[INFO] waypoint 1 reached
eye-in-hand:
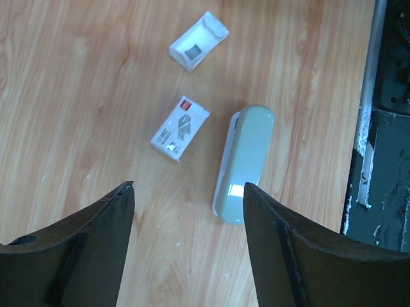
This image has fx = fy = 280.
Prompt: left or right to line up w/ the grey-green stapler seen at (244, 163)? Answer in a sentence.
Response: Relative to the gripper, the grey-green stapler seen at (244, 163) is on the right.

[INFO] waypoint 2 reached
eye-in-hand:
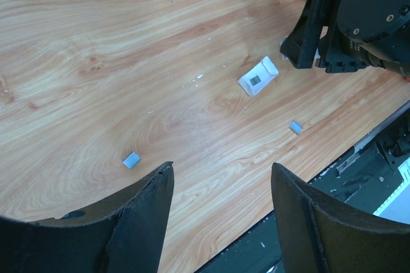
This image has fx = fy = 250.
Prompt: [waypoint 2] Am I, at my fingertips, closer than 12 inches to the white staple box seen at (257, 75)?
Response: yes

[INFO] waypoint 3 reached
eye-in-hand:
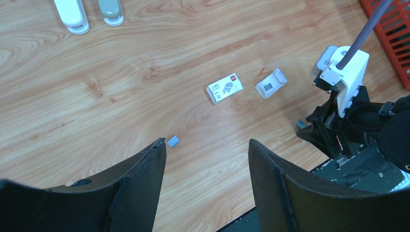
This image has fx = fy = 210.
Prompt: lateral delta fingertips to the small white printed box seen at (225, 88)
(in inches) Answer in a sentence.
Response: The side-to-side move that centers the gripper on the small white printed box seen at (225, 88) is 1.1 inches right.

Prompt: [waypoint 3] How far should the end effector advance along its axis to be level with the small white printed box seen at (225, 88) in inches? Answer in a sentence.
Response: The gripper's remaining advance to be level with the small white printed box seen at (225, 88) is 6.9 inches.

